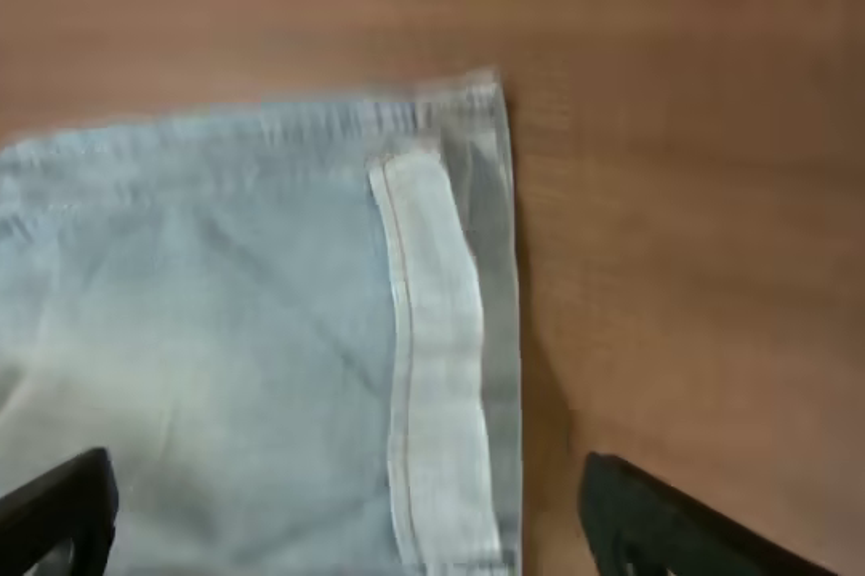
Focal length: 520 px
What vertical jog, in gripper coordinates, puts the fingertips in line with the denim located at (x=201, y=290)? 1.6 inches down
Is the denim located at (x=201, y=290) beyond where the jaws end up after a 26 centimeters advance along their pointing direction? no
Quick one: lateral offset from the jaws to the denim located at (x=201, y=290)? 3.2 inches to the left
